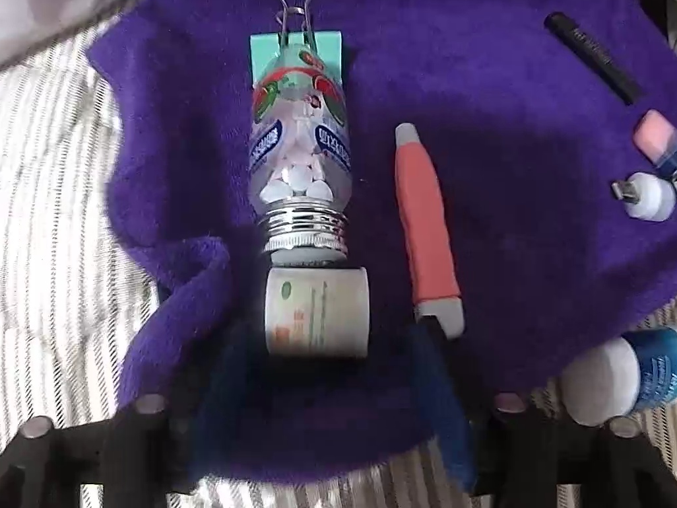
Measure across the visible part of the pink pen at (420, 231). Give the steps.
Actual size: about 1.6 cm
Edges: (404, 234), (446, 228)
Size in pixels = sqrt((446 - 404)^2 + (234 - 228)^2) = 42 px
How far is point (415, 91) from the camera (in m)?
0.186
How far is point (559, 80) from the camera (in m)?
0.201
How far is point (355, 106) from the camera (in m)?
0.180
